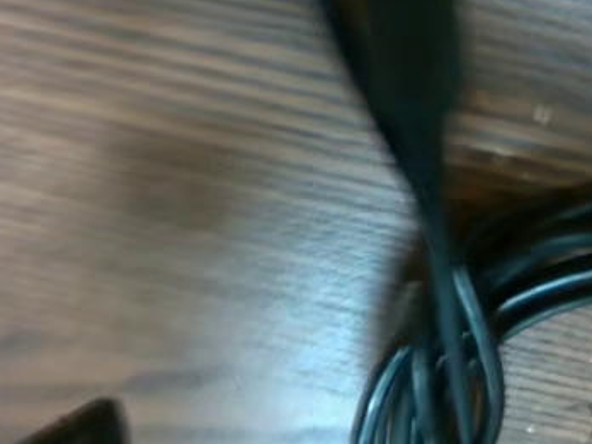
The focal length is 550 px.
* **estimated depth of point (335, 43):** 4.0 inches
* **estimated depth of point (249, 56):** 4.2 inches
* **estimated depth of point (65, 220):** 5.2 inches
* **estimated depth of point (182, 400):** 5.9 inches
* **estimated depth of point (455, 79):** 3.9 inches
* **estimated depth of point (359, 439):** 4.9 inches
